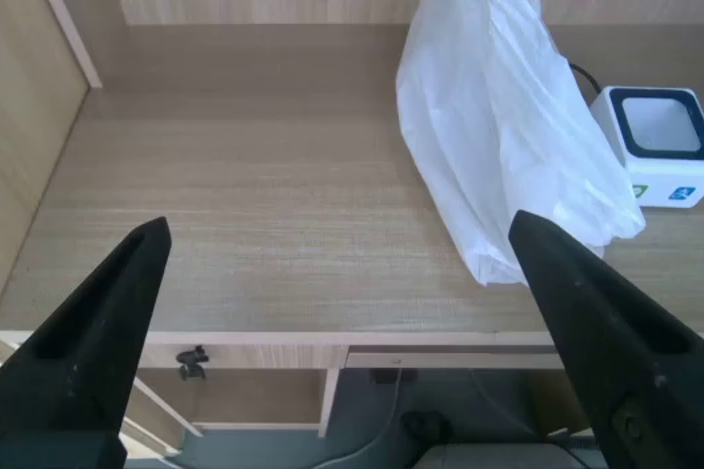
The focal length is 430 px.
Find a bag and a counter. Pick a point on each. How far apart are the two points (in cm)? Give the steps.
Bag: pixel (498, 147), depth ~ 35.3 cm
Counter: pixel (258, 200), depth ~ 43.2 cm
Difference across the image ~ 20.8 cm
Depth difference = 43.2 - 35.3 = 7.9 cm
Straight-line distance = sqrt(difference across the image**2 + depth difference**2) = sqrt(20.8**2 + 7.9**2) = 22.2 cm
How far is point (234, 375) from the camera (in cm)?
92.3
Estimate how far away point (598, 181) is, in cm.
29.7
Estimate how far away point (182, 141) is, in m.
0.475
